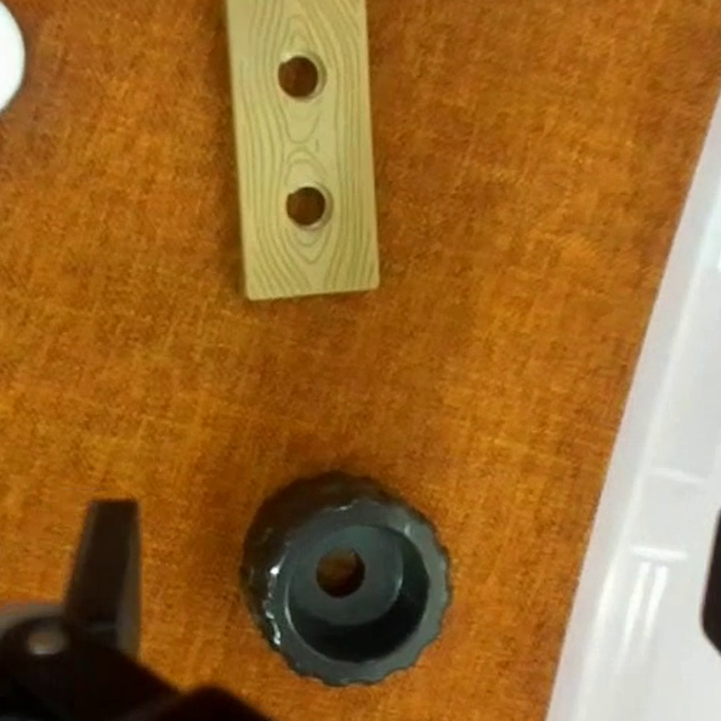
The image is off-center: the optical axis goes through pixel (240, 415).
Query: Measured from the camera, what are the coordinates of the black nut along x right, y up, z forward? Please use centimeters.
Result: (4.5, -4.9, 31.4)
